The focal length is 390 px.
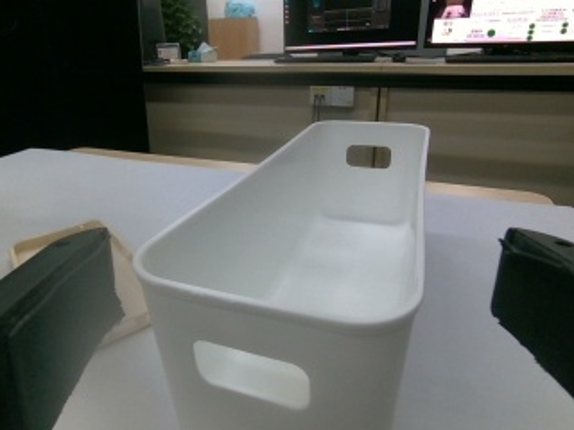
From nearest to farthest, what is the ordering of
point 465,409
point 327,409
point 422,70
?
point 327,409, point 465,409, point 422,70

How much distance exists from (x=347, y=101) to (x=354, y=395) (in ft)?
4.834

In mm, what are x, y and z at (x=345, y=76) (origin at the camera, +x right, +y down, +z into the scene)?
(169, -407, 1148)

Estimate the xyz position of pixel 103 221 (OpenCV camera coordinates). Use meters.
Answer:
(-0.189, 0.007, 0.389)

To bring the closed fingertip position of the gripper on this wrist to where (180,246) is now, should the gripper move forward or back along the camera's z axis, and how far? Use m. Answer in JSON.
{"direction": "forward", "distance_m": 0.051}

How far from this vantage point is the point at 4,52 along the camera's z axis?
138.6cm

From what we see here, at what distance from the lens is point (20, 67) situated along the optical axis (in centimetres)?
141.4

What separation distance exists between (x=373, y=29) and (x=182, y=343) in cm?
181.8

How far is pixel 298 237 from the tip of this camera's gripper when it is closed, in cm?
22.2

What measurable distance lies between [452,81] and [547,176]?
63.4cm

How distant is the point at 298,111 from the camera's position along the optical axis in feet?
5.195

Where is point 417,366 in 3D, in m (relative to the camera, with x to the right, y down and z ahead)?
(0.073, 0.085, 0.222)

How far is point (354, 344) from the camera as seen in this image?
0.109 meters

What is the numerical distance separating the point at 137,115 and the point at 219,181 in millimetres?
1090

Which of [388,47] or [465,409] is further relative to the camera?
[388,47]

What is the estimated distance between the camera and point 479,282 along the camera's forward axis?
295mm

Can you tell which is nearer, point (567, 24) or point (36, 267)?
point (36, 267)

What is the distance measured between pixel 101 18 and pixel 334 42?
0.978 metres

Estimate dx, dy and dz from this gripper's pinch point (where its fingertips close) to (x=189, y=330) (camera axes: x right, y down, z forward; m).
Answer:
(-0.036, 0.031, 0.016)

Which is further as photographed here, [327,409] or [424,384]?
[424,384]

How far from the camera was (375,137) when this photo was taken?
1.172 ft

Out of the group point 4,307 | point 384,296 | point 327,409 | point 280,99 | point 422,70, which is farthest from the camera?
point 280,99

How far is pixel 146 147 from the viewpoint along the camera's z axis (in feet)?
4.849

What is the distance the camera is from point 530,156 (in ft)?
4.631

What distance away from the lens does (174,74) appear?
132.3 centimetres

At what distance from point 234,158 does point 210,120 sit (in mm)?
197

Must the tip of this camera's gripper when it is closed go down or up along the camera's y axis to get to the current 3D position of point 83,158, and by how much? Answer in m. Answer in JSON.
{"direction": "up", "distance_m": 0.097}
